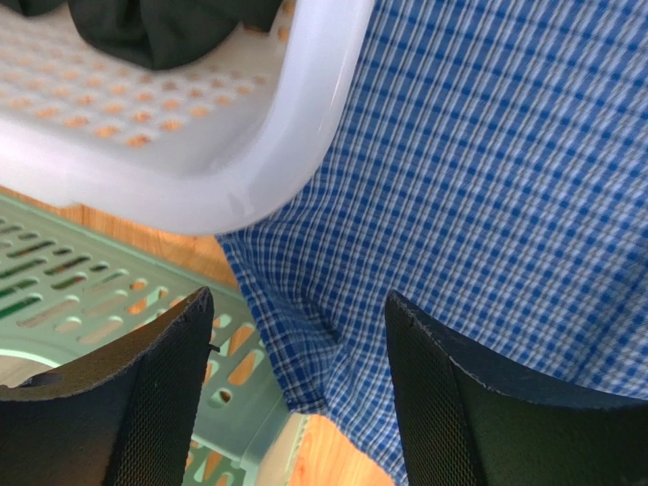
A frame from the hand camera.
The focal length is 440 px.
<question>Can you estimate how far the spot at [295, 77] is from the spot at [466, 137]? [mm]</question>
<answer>~110 millimetres</answer>
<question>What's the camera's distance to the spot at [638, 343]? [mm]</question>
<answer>~166 millimetres</answer>
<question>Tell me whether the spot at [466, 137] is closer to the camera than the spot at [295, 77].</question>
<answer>no</answer>
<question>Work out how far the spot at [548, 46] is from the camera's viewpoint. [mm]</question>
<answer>~156 millimetres</answer>
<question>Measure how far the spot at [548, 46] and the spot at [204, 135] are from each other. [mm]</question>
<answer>~124 millimetres</answer>
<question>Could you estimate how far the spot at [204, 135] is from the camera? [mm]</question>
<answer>~118 millimetres</answer>
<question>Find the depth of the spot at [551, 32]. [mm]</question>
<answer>~155 millimetres</answer>
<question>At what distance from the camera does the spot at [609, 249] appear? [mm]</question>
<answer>~170 millimetres</answer>
